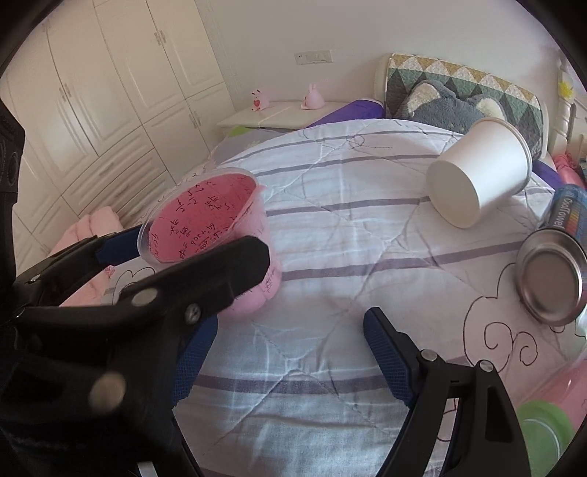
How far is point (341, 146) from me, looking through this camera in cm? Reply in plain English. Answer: Looks like 23.4 centimetres.
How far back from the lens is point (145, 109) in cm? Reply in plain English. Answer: Maybe 116.1 centimetres.
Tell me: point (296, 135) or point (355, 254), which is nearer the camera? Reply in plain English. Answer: Point (355, 254) is in front.
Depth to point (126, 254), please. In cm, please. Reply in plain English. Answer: I'd say 11.1 centimetres.
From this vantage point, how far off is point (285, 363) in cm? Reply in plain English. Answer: Depth: 10.9 centimetres.
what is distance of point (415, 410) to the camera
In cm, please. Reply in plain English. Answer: Looks like 4.7 centimetres.
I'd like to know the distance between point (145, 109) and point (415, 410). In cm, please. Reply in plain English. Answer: Looks like 190.7 centimetres.
